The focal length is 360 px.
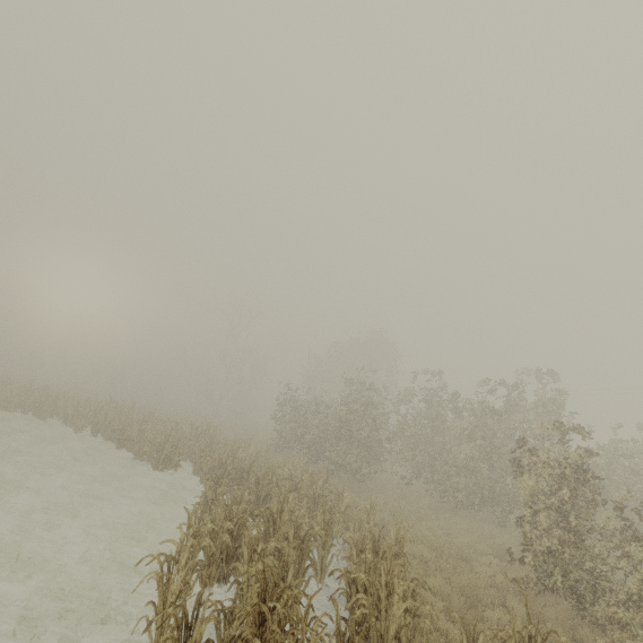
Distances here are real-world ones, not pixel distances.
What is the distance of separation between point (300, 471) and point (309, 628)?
1127cm

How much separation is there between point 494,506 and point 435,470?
132 inches

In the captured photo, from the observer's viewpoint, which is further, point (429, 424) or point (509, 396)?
point (429, 424)

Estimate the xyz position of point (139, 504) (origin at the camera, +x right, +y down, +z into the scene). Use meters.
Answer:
(-6.43, 6.58, 13.26)

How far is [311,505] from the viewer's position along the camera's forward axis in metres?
12.4

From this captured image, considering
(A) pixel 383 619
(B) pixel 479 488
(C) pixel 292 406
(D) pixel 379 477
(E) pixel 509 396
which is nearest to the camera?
(A) pixel 383 619

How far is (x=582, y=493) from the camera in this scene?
8671 mm

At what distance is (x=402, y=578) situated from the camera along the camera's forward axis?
248 inches

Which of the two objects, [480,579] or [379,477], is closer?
[480,579]

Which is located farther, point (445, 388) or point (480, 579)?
point (445, 388)

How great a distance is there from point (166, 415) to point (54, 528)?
27.4 meters

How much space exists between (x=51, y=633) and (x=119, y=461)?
13.5 metres

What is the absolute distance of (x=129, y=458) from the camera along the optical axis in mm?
19366

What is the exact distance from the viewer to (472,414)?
16.5m

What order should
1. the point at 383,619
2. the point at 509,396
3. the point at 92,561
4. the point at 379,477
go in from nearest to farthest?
the point at 383,619, the point at 92,561, the point at 509,396, the point at 379,477

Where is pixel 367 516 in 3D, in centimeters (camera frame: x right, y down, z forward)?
(136, 559, 1029)

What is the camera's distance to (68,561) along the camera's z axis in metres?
8.79

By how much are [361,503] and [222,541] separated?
29.6 ft

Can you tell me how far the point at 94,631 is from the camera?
6489 mm

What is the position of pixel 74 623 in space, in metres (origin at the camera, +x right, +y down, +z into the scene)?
(-4.34, 5.36, 6.65)
